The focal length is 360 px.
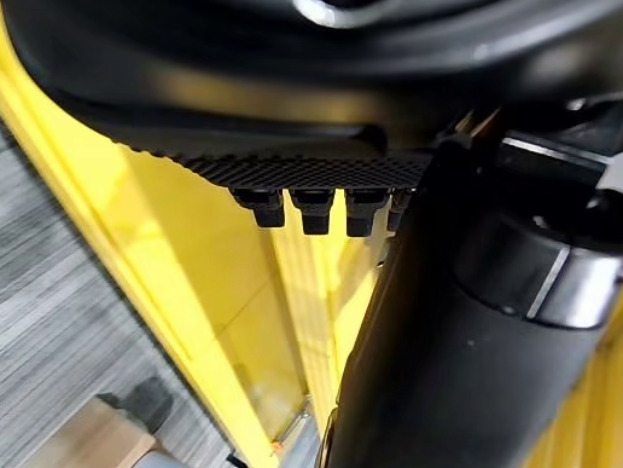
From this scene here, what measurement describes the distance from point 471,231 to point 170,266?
0.71m

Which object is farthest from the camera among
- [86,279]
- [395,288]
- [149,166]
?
[86,279]

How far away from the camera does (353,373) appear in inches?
3.09

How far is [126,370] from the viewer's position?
0.88 metres

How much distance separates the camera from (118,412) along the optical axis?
0.81m

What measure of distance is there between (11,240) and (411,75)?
82.7 cm

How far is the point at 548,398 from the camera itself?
6.0 centimetres

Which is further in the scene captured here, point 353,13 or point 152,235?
point 152,235

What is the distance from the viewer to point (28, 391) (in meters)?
0.74

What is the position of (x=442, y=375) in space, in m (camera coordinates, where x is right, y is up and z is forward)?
(0.023, -0.025, 0.061)

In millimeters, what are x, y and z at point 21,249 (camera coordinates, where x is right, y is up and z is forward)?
(-513, -30, 695)

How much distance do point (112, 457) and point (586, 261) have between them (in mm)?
921

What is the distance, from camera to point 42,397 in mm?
757

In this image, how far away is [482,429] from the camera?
62 mm

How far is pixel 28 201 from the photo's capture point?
690mm

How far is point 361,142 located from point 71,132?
57.9cm

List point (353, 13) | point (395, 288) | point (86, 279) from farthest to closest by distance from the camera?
point (86, 279) > point (395, 288) > point (353, 13)

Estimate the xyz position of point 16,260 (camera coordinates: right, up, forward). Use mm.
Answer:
(-521, -49, 694)

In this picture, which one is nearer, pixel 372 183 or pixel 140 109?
pixel 140 109

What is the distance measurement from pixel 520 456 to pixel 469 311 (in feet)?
0.11

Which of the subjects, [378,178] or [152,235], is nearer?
[378,178]

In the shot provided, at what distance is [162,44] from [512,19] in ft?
0.15

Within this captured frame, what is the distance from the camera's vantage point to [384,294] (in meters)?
0.07
